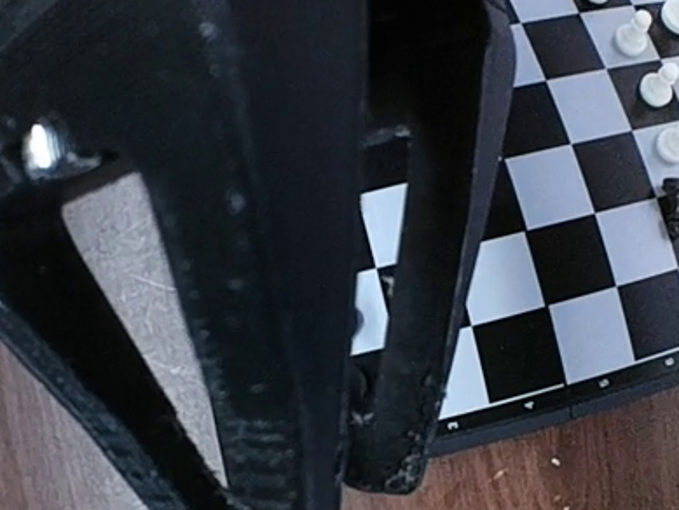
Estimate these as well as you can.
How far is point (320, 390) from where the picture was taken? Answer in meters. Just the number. 0.052
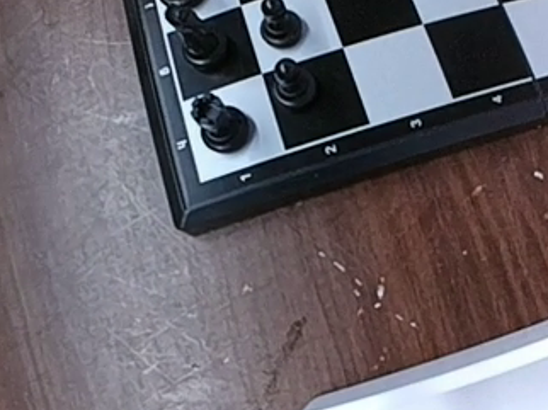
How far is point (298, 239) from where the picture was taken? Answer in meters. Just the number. 0.215
